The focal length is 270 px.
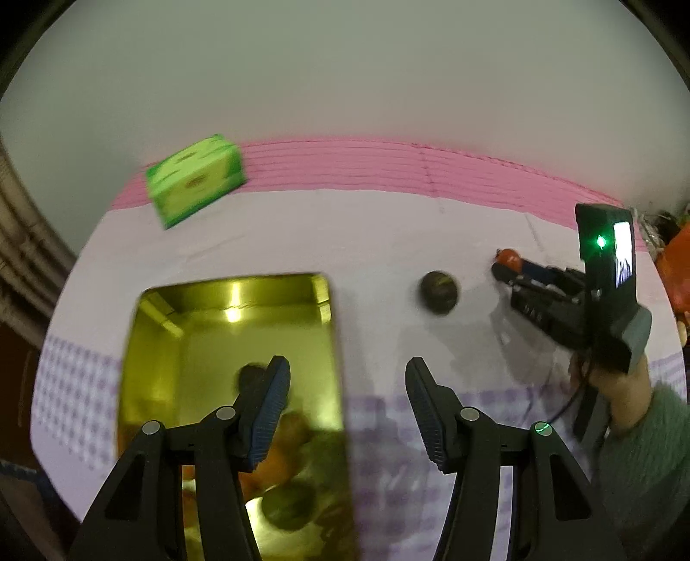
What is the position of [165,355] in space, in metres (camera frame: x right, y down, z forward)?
(-0.171, 0.061, 0.204)

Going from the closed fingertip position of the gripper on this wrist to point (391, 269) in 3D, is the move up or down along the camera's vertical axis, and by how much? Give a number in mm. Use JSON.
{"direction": "up", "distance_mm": 57}

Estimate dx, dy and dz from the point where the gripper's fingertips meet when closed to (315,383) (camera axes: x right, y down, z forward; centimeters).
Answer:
(-2.4, 3.8, 7.1)

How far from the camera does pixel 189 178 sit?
0.266 metres

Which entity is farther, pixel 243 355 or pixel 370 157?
pixel 370 157

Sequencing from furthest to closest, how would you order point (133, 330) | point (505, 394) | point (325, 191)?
point (325, 191), point (505, 394), point (133, 330)

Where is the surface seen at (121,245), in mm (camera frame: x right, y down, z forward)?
(-329, -68, 281)

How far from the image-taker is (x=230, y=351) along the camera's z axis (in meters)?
0.211

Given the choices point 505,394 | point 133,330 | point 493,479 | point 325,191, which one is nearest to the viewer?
point 493,479

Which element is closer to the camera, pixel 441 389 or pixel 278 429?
pixel 441 389

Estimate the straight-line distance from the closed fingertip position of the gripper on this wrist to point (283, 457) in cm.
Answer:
9.2

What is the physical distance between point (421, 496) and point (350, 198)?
0.323 meters

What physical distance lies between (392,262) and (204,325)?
19.5cm

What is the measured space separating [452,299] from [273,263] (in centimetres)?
17.7

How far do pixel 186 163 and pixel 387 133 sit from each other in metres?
0.318

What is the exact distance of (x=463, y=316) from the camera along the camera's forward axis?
235 mm

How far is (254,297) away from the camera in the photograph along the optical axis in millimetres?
219

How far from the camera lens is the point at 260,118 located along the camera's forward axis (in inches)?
14.25

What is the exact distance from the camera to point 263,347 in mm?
215

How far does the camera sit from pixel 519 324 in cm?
23.1

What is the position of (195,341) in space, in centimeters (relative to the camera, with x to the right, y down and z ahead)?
(-14.0, 4.6, 21.4)

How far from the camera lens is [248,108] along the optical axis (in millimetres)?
342

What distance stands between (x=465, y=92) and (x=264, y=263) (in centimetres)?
40.1

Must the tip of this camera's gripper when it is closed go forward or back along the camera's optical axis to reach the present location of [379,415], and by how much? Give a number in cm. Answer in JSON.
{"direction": "forward", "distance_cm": 5.8}

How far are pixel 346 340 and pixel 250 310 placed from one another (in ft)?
0.302

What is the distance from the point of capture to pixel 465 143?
1.264 ft
